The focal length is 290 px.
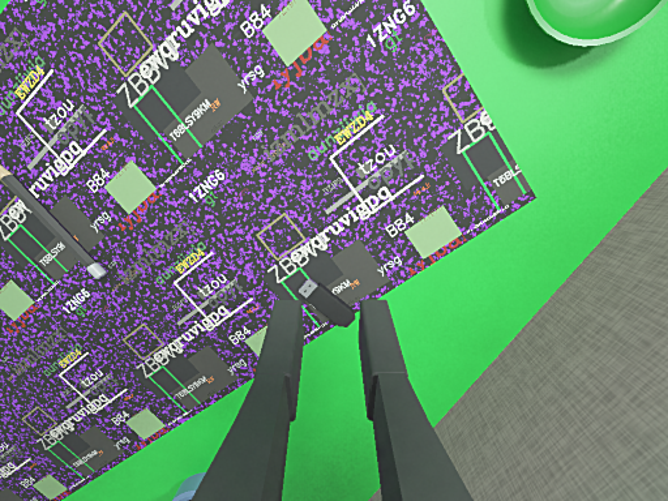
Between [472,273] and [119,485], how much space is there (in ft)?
1.41

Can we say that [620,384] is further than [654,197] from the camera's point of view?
No

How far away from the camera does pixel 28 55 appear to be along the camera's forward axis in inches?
7.92

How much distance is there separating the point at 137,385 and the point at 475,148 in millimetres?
357

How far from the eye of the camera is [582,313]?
339 millimetres

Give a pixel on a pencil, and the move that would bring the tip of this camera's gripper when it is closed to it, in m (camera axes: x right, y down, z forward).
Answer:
(51,223), offset (-0.222, -0.048, 0.119)

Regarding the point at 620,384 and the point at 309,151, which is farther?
the point at 620,384

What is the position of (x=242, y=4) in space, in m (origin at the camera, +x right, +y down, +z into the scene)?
(-0.059, -0.157, 0.184)

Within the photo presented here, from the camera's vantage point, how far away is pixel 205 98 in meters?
0.20

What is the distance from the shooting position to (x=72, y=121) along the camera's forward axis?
0.21m

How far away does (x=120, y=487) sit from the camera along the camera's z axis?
12.50 inches

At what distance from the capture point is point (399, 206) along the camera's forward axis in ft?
0.69

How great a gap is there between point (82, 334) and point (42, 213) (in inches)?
4.45

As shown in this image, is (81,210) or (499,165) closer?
(499,165)

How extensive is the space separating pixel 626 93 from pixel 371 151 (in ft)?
0.54

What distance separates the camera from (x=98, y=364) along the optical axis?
272 mm

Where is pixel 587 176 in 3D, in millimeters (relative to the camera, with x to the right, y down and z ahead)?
(174, -51, 198)

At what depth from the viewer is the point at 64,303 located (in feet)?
0.84

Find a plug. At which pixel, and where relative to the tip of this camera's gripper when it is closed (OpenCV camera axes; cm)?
(328, 303), offset (-0.4, 1.6, 12.1)
